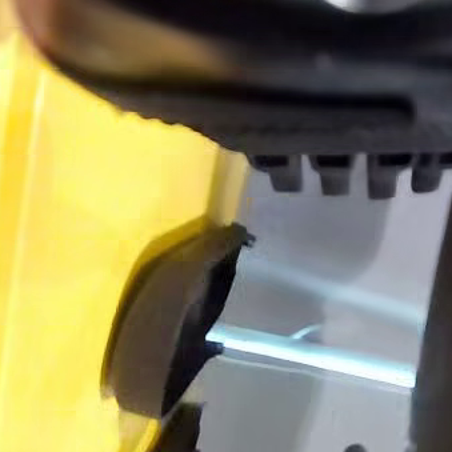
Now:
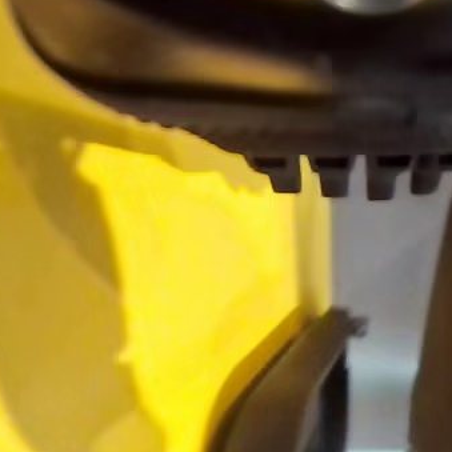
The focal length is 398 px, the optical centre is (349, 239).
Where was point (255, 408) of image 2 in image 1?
[158, 278]
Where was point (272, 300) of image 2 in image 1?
[180, 211]
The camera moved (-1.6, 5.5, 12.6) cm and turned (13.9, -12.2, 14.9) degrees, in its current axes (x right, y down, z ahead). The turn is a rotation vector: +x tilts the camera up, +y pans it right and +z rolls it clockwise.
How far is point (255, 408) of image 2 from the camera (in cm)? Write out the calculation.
Match in image 1: (158, 278)
Lens distortion: small
Without the rotation = (158, 278) rotated by (-13.9, 12.2, -14.9) degrees = (273, 410)
Parallax in x = 273 - 255 = 18 px
Pixels from centre = 273 - 349 = -76 px
Depth = (focal length * move right - pixels from centre * move ahead) / parallax = (398 * (-1.6) - (-76) * 12.6) / 18 = (-636.8 - (-957.6)) / 18 = 320.8 / 18 = 17.8 cm
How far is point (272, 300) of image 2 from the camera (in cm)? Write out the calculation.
Match in image 1: (180, 211)
Lens distortion: small
Without the rotation = (180, 211) rotated by (-13.9, 12.2, -14.9) degrees = (281, 339)
Parallax in y = 339 - 300 = 39 px
Pixels from centre = 339 - 239 = 100 px
Depth = (focal length * move down - pixels from centre * move ahead) / parallax = (398 * 5.5 - 100 * 12.6) / 39 = (2189 - 1260) / 39 = 929 / 39 = 23.8 cm
